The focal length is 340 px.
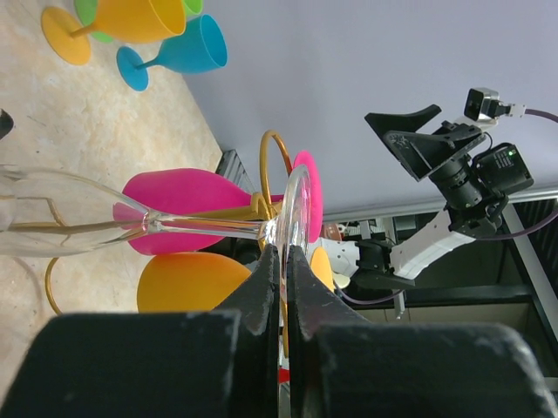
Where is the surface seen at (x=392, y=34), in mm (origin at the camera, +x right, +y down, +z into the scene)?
(221, -354, 683)

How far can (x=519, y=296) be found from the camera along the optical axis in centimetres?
369.1

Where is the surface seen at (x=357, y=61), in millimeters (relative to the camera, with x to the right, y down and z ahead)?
(159, -320, 731)

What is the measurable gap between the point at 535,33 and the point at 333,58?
0.386m

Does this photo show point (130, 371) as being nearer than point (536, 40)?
Yes

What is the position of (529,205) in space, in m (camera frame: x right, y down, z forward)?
(3.042, -0.043, 4.165)

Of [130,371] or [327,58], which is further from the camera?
[327,58]

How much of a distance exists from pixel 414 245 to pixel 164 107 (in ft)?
1.860

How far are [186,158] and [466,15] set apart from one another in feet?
2.034

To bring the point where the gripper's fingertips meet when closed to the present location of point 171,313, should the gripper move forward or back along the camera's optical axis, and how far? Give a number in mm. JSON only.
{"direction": "back", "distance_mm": 114}

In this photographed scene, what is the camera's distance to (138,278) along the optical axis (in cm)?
54.8

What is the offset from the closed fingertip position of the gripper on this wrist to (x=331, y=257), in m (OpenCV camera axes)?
(0.100, 0.081, 0.564)

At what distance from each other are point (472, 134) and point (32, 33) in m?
0.571

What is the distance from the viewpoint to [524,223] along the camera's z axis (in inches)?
166.02

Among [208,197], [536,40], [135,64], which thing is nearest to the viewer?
[208,197]

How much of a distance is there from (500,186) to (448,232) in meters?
0.125

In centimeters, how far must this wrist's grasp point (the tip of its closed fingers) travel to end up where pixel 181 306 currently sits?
19.1

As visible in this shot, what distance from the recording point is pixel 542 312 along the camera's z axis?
10.967 ft

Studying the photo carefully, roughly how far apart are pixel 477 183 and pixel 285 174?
1.852 ft

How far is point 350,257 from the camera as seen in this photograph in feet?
2.355

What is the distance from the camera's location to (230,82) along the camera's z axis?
2.645 feet

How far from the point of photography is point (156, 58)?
1.867ft

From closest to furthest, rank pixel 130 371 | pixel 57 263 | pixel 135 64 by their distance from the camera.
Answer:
pixel 130 371 → pixel 57 263 → pixel 135 64

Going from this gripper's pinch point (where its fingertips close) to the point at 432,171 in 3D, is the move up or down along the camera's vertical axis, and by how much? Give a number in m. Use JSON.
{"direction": "up", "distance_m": 0.071}

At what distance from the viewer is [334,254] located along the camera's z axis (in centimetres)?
71.4

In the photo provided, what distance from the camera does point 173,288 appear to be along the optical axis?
12.08 inches
